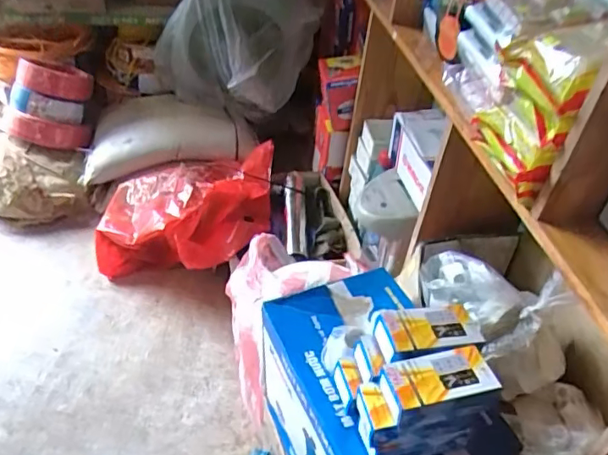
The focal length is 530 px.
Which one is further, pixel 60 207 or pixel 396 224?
pixel 60 207

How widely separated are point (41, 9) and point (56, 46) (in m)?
0.092

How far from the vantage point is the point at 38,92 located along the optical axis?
4.483 feet

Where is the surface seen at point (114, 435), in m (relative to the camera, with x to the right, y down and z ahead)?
(-0.374, 0.413, 1.051)

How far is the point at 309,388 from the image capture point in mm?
660

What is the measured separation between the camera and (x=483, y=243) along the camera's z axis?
0.911 metres

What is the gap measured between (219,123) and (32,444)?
0.905 meters

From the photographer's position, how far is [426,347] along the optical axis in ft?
1.859

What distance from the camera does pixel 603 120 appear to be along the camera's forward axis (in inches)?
20.94

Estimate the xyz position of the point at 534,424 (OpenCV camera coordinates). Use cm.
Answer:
(31.6, 26.9, 72.7)

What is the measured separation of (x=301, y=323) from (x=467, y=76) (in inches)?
17.23

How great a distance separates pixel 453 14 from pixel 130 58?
1.021 meters

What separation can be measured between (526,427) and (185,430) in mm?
656

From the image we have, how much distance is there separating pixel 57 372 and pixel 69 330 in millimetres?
112

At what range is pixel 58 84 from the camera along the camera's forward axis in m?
1.364

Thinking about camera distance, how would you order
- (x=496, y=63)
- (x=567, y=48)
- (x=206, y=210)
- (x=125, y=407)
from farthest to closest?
1. (x=206, y=210)
2. (x=125, y=407)
3. (x=496, y=63)
4. (x=567, y=48)

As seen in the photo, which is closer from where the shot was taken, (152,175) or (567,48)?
(567,48)

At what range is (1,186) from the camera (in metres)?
1.347

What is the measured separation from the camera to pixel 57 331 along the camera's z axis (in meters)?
1.212

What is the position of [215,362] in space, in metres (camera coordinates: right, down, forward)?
(-0.198, 0.302, 1.187)

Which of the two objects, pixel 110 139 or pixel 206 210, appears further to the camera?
pixel 110 139

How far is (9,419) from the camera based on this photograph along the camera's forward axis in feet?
3.403

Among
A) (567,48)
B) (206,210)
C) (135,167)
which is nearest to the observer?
(567,48)
